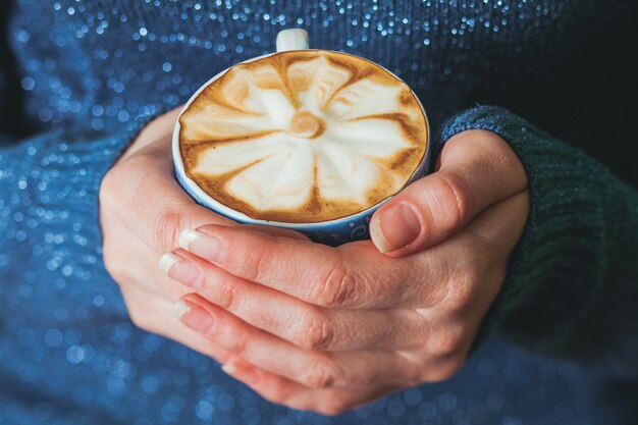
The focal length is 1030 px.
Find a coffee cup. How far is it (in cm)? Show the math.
Pixel: (301, 142)
Edge pixels: (172, 144), (427, 138)
Span in the image = sqrt((427 - 172)^2 + (144 - 138)^2) = 255 px
Real span ≈ 9.7 cm
Distance = focal length * real span / span in the image = 1030 * 9.7 / 255 = 39.2 cm
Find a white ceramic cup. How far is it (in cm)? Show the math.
Pixel: (315, 228)
Edge pixels: (184, 106), (368, 218)
Span in the image = sqrt((368 - 184)^2 + (218 - 106)^2) = 215 px
Real span ≈ 7.9 cm
Distance = focal length * real span / span in the image = 1030 * 7.9 / 215 = 37.8 cm
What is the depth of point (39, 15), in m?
0.510
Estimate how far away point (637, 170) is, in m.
0.544
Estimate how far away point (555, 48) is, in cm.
47.3
